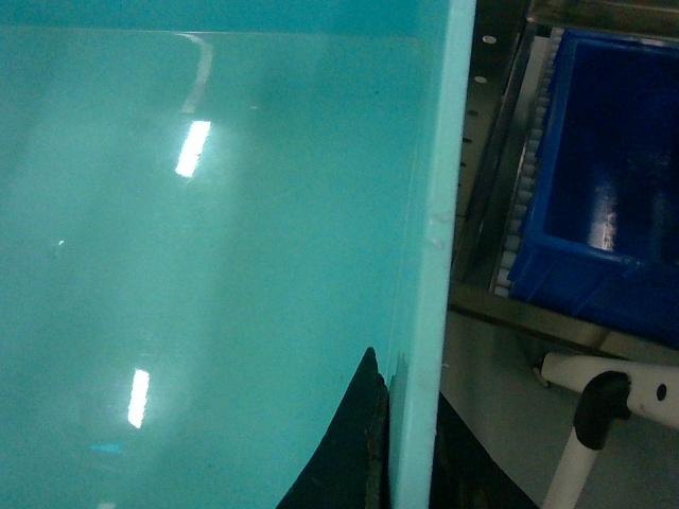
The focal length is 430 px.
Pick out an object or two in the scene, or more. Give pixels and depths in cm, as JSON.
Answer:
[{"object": "white-and-black tube", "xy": [599, 408], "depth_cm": 54.9}]

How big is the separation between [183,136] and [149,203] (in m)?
0.032

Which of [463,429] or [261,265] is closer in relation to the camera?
[463,429]

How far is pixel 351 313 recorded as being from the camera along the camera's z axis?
0.506 feet

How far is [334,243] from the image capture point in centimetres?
16.3

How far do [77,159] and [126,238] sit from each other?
4.6cm

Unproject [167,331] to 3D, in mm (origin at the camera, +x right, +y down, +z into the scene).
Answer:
(-69, 27, 163)

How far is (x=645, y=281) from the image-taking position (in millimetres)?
558

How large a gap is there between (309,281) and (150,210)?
0.075 metres

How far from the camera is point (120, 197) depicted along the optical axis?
179 millimetres

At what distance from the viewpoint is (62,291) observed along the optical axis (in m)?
0.173

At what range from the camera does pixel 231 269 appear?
0.165 meters

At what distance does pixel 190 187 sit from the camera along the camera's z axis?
0.176 m

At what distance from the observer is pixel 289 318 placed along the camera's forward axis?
0.158m

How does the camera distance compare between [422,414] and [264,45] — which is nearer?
[422,414]

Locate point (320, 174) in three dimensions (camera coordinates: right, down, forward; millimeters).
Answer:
(-11, -35, 170)

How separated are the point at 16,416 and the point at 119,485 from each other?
0.051 metres
